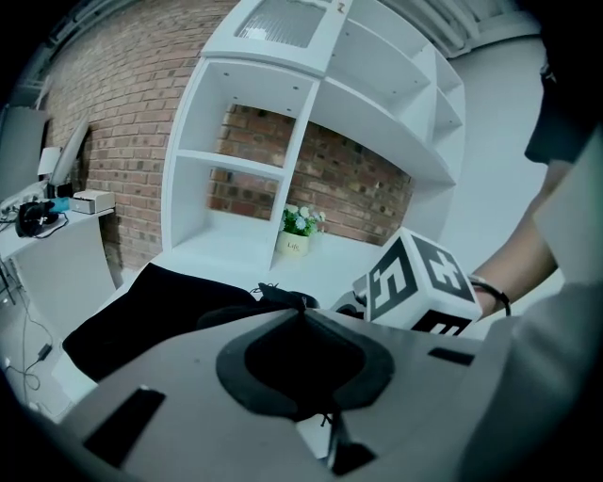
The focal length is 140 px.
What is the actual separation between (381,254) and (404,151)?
1.855ft

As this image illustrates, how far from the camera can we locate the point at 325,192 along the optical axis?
0.639 m

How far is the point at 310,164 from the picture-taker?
0.578 meters

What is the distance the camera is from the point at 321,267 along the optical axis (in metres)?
0.483

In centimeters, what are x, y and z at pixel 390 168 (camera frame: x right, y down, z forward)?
(48.7, -38.2, 65.2)

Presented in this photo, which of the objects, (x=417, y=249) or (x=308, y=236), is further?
(x=308, y=236)

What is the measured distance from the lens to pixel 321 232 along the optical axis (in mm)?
639

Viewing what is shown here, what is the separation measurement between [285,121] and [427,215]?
2.597 feet

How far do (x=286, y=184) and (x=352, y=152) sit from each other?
1.604 ft

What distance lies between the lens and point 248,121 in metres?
0.460

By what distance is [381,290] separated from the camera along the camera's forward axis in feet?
0.318

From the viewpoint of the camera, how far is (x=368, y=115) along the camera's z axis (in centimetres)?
31.1

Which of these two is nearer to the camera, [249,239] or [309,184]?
[249,239]

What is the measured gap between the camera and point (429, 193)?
56.6 centimetres

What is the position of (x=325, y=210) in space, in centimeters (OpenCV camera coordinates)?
(11.9, -13.8, 67.1)

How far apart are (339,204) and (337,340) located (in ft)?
2.189

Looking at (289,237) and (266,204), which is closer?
(289,237)

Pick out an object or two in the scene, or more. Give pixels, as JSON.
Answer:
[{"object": "black cloth bag", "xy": [142, 315]}]
